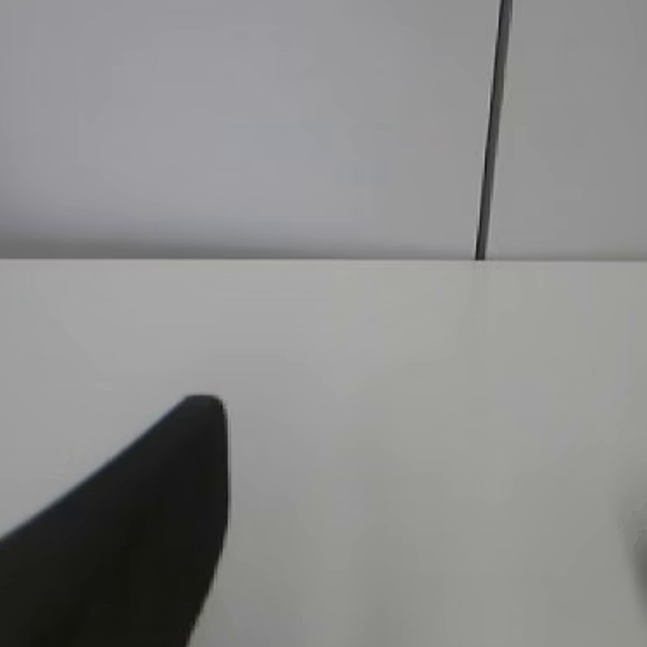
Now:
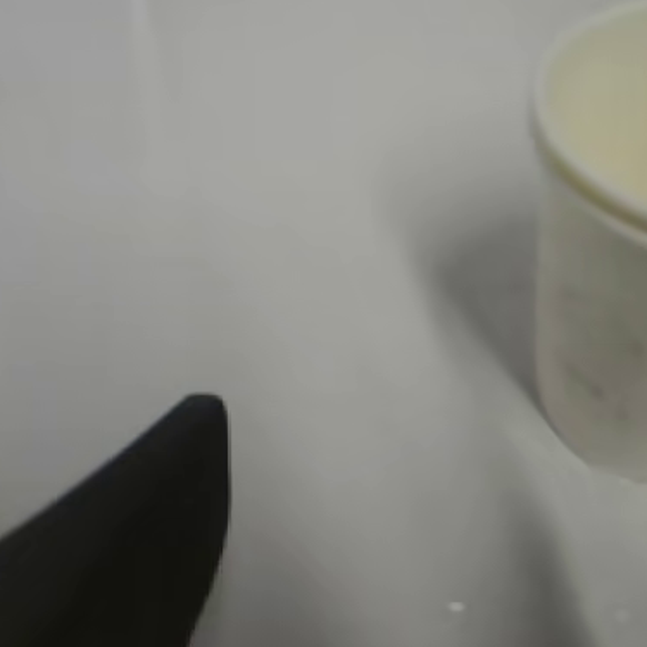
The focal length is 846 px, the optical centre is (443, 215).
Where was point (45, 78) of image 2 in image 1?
[435, 375]
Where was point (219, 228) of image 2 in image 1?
[523, 502]
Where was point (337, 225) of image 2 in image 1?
[584, 518]
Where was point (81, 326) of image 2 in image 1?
[456, 542]
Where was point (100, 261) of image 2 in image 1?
[464, 506]
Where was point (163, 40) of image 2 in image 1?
[497, 362]
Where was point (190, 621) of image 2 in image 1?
on the gripper
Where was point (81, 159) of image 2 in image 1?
[454, 437]
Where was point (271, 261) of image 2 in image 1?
[548, 531]
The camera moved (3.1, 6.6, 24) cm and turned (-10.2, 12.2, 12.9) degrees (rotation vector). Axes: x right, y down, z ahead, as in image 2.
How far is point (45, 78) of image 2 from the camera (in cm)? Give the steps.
Same point in image 1: (435, 375)
Lens distortion: small
Without the rotation = (435, 375) rotated by (10.2, -12.2, -12.9) degrees = (274, 243)
Disparity in x = 274 - 45 = 229 px
Pixels from centre = 274 - 443 = -169 px
Depth = (focal length * move right - pixels from centre * move ahead) / disparity = (846 * 3.1 - (-169) * 24) / 229 = (2622.6 - (-4056)) / 229 = 6678.6 / 229 = 29.2 cm
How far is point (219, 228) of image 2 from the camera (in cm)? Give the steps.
Same point in image 1: (523, 502)
Lens distortion: small
Without the rotation = (523, 502) rotated by (10.2, -12.2, -12.9) degrees = (387, 338)
Disparity in x = 387 - 219 = 168 px
Pixels from centre = 387 - 443 = -56 px
Depth = (focal length * move right - pixels from centre * move ahead) / disparity = (846 * 3.1 - (-56) * 24) / 168 = (2622.6 - (-1344)) / 168 = 3966.6 / 168 = 23.6 cm
